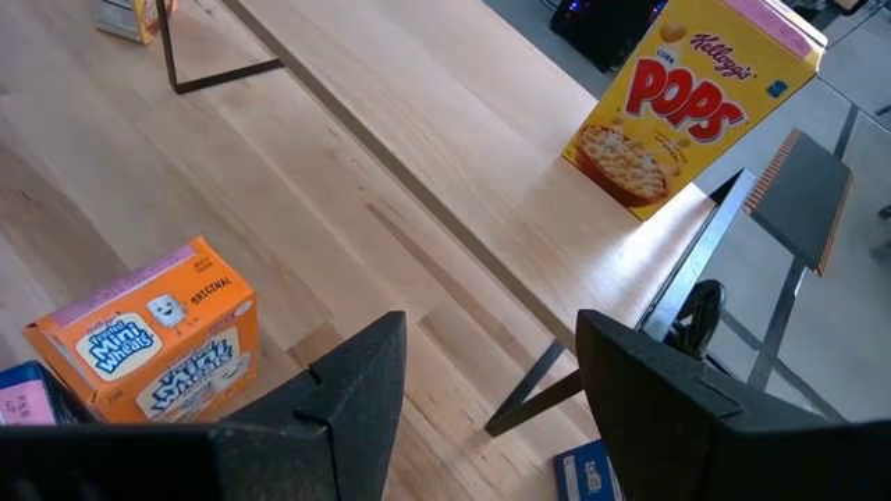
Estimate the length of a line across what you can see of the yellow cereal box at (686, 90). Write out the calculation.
Actual size ≈ 7.1 cm
Opposite edges: (636, 49), (742, 136)
Apparent size = √((742 − 636)² + (136 − 49)²) = 137 px
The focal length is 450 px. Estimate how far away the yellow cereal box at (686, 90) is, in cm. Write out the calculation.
Distance = focal length × actual size / apparent size = 450 × 7.1 / 137 = 23.3 cm
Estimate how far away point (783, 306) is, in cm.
199.7
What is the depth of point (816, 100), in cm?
358.4
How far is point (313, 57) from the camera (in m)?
0.271
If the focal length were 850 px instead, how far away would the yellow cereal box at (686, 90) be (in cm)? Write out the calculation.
Distance = focal length × actual size / apparent size = 850 × 7.1 / 137 = 44.1 cm
